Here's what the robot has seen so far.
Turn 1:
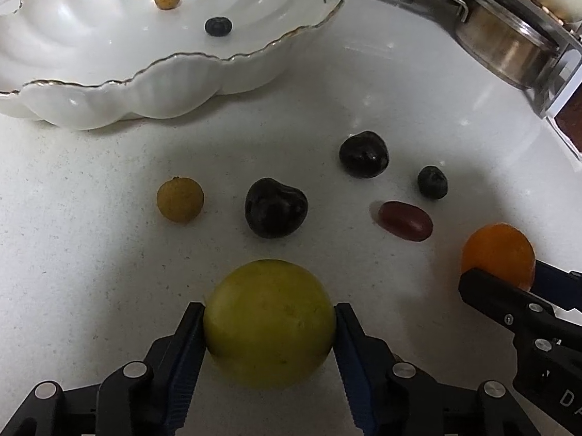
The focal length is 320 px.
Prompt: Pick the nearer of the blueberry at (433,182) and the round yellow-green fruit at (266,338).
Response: The round yellow-green fruit.

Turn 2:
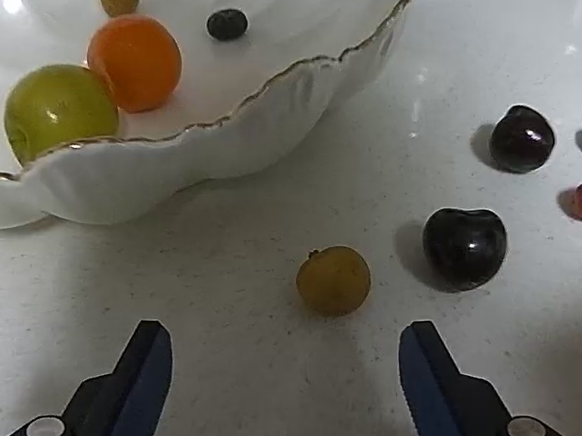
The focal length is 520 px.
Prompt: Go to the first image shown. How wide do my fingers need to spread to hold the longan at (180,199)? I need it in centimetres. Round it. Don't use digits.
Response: Two centimetres.

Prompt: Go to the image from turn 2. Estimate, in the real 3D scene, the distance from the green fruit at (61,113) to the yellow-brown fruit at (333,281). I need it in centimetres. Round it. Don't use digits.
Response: Twelve centimetres.

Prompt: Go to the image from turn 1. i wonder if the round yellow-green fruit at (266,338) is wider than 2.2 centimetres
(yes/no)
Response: Yes.

